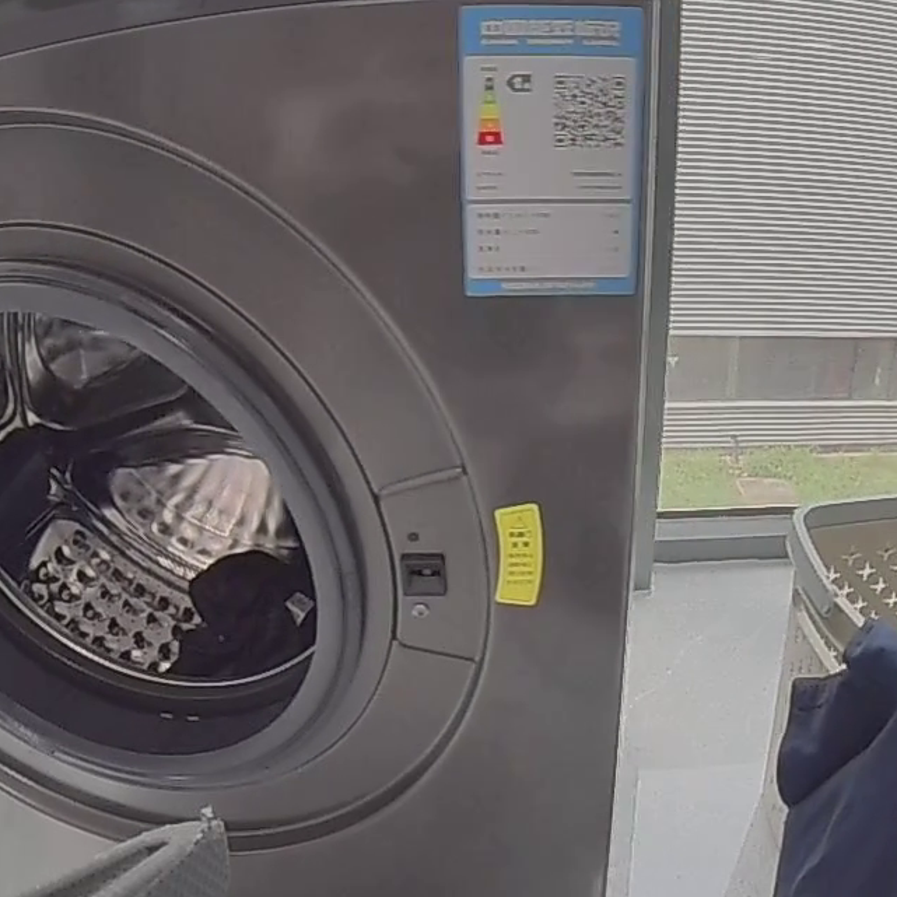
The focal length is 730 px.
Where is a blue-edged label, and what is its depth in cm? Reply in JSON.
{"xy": [546, 80], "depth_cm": 24.4}
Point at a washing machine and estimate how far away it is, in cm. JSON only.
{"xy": [146, 170], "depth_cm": 25.6}
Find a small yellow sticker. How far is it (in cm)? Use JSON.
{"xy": [518, 528], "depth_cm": 32.4}
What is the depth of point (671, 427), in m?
1.166
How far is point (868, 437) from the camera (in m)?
1.203
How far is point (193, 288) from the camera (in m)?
0.284
